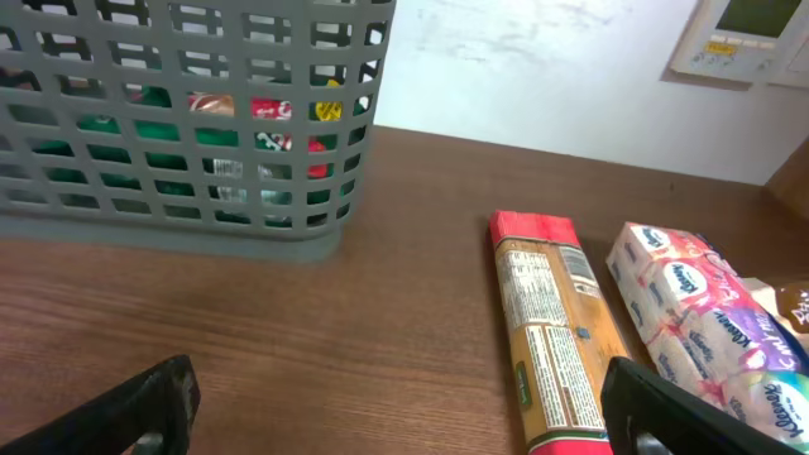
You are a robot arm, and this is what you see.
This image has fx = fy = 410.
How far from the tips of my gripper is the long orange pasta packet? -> 21.8 centimeters
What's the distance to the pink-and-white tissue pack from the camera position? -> 27.5 centimeters
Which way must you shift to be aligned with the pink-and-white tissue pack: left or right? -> Right
